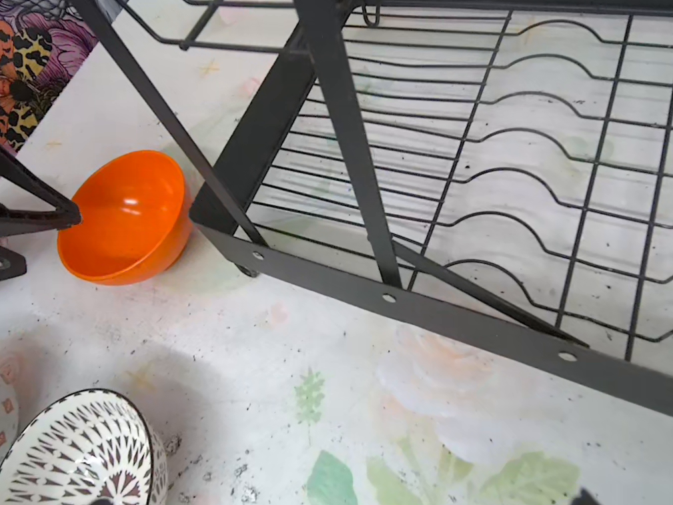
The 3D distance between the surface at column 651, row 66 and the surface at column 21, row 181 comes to 44.3 cm.
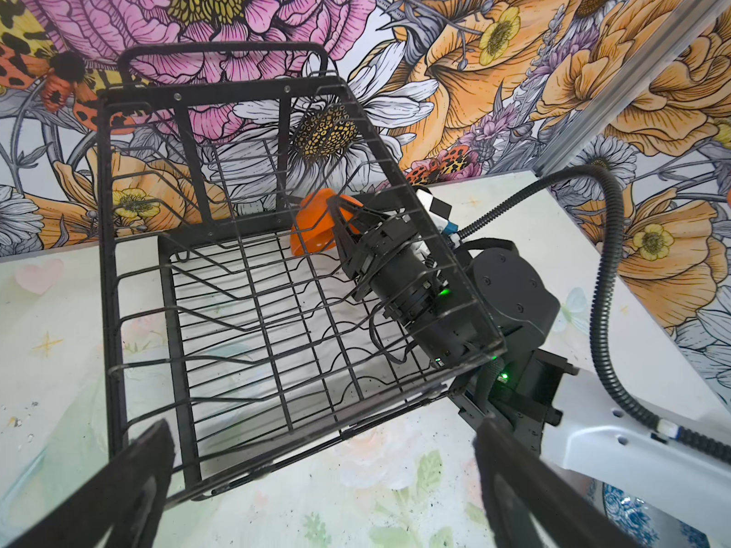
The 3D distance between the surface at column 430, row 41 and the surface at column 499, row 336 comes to 35.7 cm.
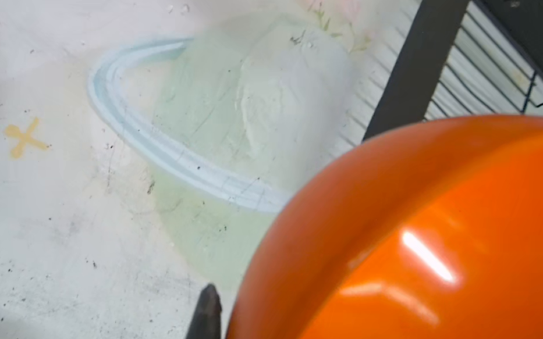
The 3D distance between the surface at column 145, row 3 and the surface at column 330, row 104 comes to 16.0 cm.
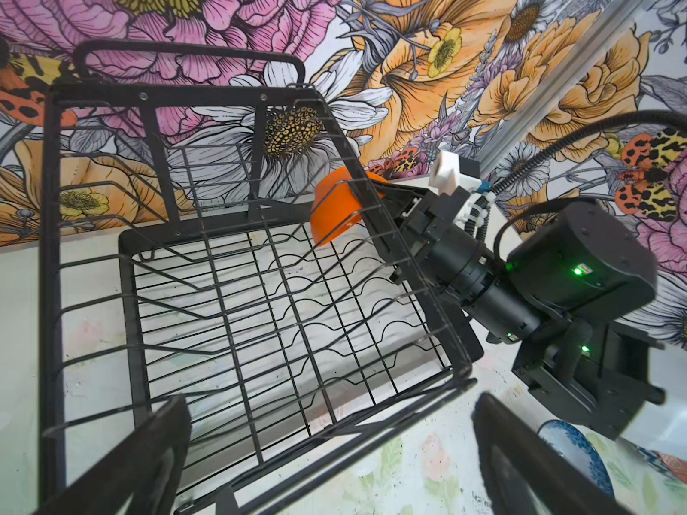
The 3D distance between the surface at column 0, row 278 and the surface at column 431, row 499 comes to 57.6 cm.
